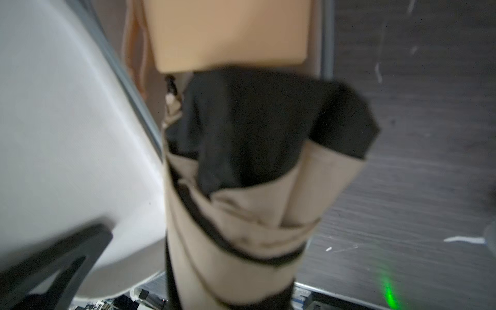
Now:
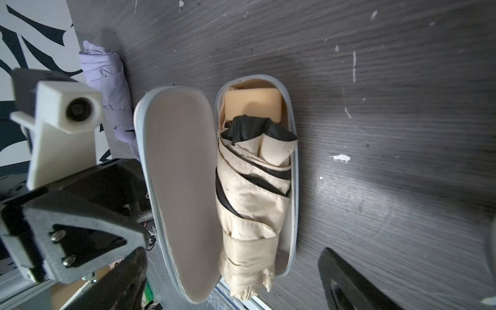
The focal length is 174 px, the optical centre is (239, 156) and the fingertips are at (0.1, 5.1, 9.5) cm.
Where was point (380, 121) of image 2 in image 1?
[425, 86]
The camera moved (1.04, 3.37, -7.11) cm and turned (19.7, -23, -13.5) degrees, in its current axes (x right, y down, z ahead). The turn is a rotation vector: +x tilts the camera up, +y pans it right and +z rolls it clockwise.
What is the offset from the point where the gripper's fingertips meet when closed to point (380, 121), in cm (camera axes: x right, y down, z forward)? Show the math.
In image 1: (425, 86)
Lens distortion: small
Without the rotation = (425, 86) rotated by (-19.7, 23, 13.5) degrees = (704, 212)
Disparity in x = 704 - 380 = 324 px
Pixels from centre = 704 - 239 = 465 px
Depth = (focal length * move right - pixels from centre * move ahead) / disparity = (174 * 1.04 - 465 * (-7.11)) / 324 = (180.96 - (-3306.15)) / 324 = 3487.11 / 324 = 10.8 cm
Right of the camera = (x - centre x) * depth / focal length = (380 - 239) * 10.8 / 174 = 8.8 cm
Down from the camera = (y - centre y) * depth / focal length = (121 - 156) * 10.8 / 174 = -2.2 cm
From the fingertips = (right, down, depth) - fingertips = (8.8, -2.2, 10.8) - (0.1, 5.1, 9.5) = (8.7, -7.3, 1.3) cm
Is that point where the fingertips would close? no
